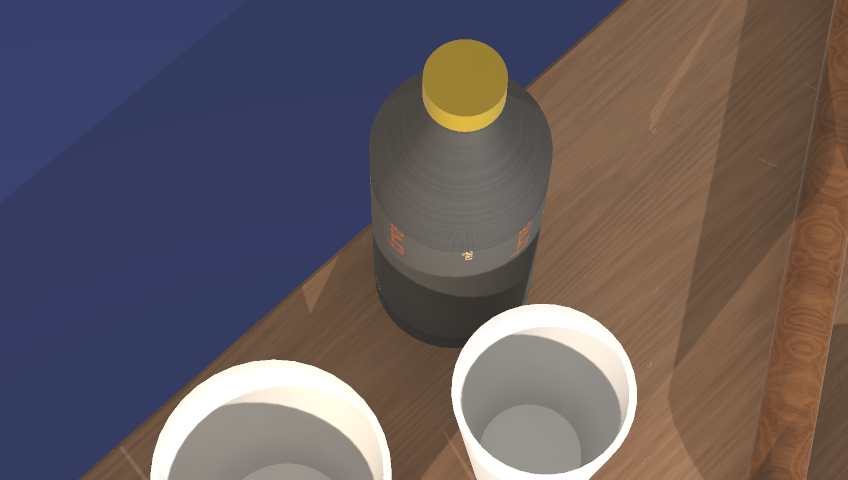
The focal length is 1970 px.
The range from the camera to the point at x=558, y=230 is 35.0 inches.
The point at x=542, y=476 lies at roughly 29.4 inches from the camera.
The camera is separated from the cup at x=542, y=395 by 33.3 inches.
